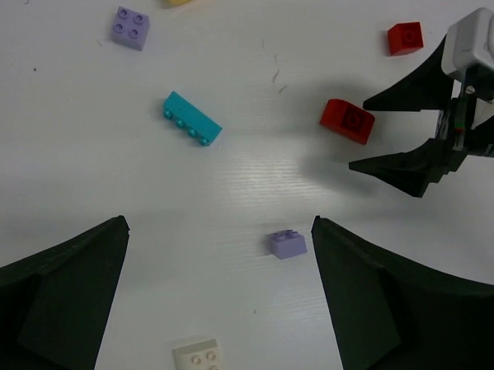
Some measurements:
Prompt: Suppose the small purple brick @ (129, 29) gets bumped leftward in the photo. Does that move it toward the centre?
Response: no

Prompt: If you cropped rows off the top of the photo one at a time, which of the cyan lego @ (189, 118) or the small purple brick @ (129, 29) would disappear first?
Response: the small purple brick

